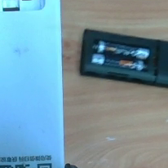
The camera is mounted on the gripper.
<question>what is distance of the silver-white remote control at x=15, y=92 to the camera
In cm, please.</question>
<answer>Roughly 12.6cm.</answer>
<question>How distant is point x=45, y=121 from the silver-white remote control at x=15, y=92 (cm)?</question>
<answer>Roughly 1.5cm.</answer>
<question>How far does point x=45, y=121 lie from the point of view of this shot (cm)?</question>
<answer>Roughly 12.8cm.</answer>
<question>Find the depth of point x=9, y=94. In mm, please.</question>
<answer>Approximately 125mm.</answer>
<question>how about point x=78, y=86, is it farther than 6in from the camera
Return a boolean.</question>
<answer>true</answer>
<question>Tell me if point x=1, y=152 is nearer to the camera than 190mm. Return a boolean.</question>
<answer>true</answer>
